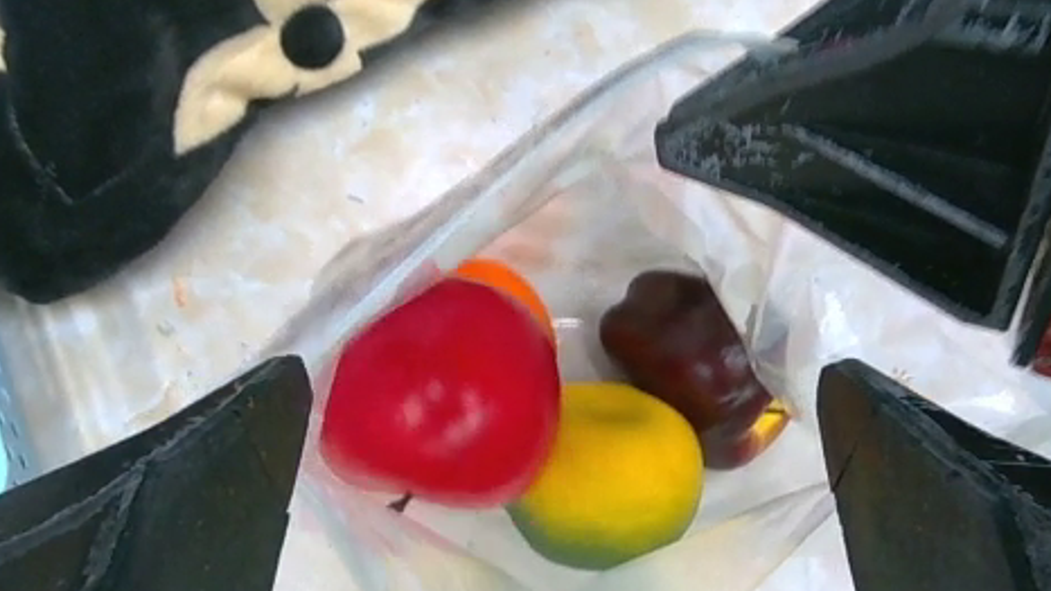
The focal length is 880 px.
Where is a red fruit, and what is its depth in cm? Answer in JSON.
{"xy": [440, 413], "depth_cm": 25.5}
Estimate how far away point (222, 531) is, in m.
0.113
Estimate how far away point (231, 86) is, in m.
0.381
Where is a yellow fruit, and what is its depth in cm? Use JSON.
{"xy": [616, 492], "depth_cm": 30.4}
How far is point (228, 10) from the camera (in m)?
0.358
